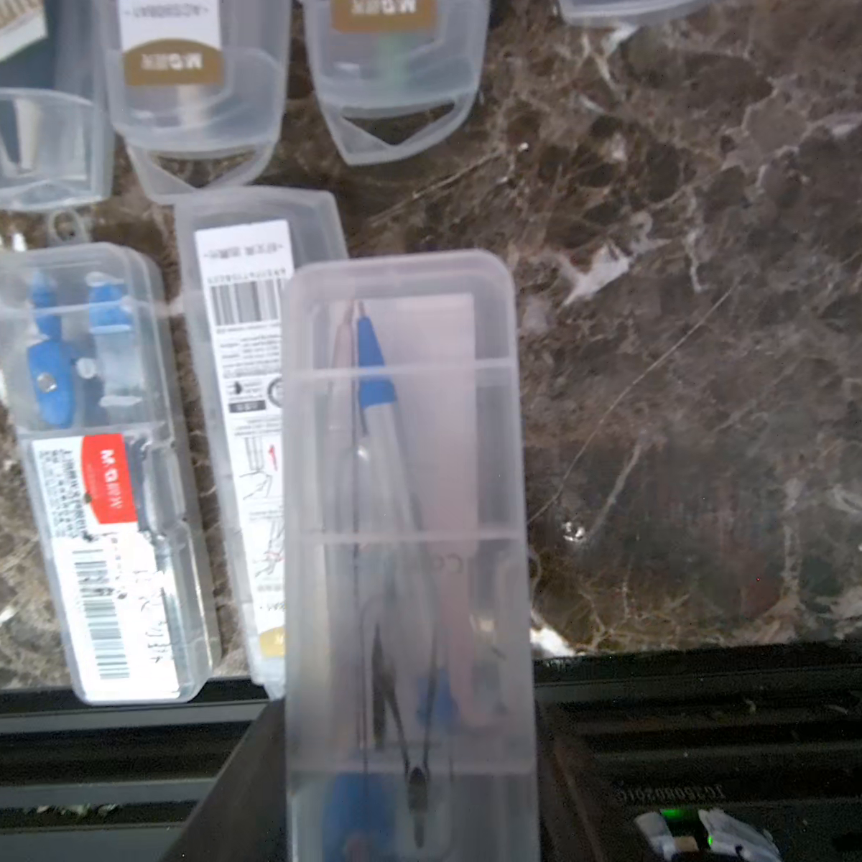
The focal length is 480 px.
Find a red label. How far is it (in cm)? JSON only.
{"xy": [103, 450], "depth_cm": 13.4}
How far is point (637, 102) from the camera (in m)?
0.127
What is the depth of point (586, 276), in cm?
13.5
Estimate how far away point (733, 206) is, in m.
0.130
